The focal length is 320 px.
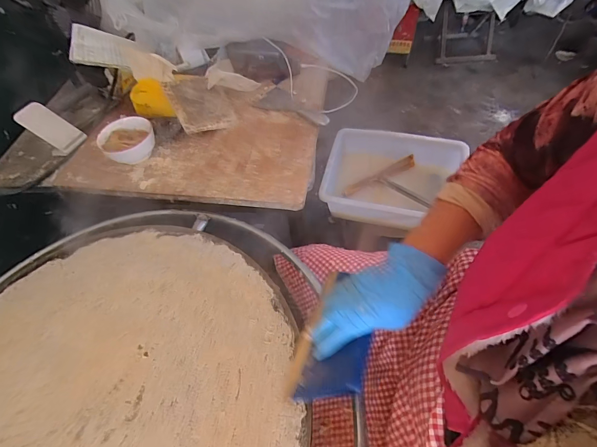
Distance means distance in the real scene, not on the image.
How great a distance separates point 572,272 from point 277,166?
57.0 centimetres

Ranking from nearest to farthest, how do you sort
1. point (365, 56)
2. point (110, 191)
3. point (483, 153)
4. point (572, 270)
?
point (572, 270) → point (483, 153) → point (110, 191) → point (365, 56)

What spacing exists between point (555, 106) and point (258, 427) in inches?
18.55

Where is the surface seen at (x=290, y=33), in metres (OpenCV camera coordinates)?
(-0.021, -0.508, 0.846)

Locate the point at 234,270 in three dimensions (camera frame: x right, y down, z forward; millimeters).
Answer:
(-106, 78, 525)

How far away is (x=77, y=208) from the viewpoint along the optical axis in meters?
0.92

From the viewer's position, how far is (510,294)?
0.19 metres

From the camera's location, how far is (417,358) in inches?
16.18

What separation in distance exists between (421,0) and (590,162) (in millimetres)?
1608

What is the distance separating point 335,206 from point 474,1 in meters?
1.35

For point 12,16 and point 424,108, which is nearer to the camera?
point 12,16

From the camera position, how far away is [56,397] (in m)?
0.43

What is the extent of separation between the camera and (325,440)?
553mm

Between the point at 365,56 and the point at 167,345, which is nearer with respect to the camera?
the point at 167,345

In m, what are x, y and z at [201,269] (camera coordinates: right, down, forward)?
(-0.162, 0.077, 0.533)

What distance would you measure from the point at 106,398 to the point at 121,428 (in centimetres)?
4.7

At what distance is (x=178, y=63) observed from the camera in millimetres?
880

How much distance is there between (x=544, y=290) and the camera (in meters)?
0.17

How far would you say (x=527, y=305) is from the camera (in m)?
0.17

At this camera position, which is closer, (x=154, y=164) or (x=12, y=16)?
(x=154, y=164)

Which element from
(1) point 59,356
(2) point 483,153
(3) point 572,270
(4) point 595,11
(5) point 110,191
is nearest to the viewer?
(3) point 572,270

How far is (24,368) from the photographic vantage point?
45.7 centimetres

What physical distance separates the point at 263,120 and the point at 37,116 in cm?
53.5
